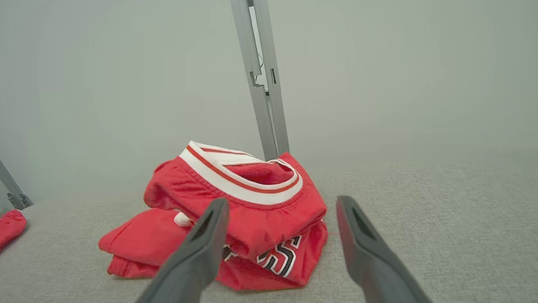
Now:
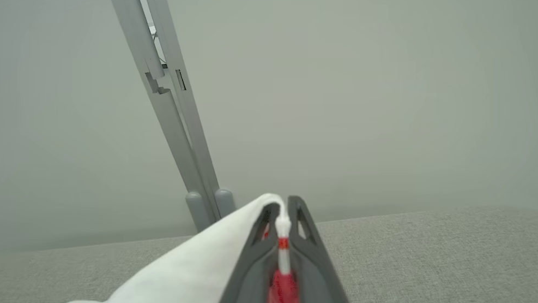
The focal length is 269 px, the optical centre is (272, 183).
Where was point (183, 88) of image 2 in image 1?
[274, 82]
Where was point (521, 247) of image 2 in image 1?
[534, 159]
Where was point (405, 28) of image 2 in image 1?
[440, 29]
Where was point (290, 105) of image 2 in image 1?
[352, 92]
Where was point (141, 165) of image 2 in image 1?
[235, 143]
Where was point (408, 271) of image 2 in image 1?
[443, 168]
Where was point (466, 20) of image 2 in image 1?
[489, 20]
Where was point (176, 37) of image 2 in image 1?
[273, 45]
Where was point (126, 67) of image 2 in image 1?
[237, 68]
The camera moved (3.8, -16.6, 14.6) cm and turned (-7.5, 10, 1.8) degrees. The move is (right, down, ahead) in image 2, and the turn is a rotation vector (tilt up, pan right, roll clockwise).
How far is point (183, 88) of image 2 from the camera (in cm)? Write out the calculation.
In image 1: (274, 82)
Lens distortion: small
Without the rotation = (274, 82) rotated by (7.5, -10, -1.8) degrees = (221, 38)
Disparity in y = 38 - 88 = -50 px
Pixels from centre = 38 - 183 = -145 px
Depth = (focal length * move down - pixels from centre * move ahead) / disparity = (269 * (-16.6) - (-145) * 14.6) / (-50) = (-4465.4 - (-2117)) / (-50) = -2348.4 / (-50) = 47.0 cm
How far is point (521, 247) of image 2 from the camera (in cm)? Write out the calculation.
In image 1: (534, 159)
Lens distortion: too large to triangulate
Depth by eye ≈ 27.8 cm
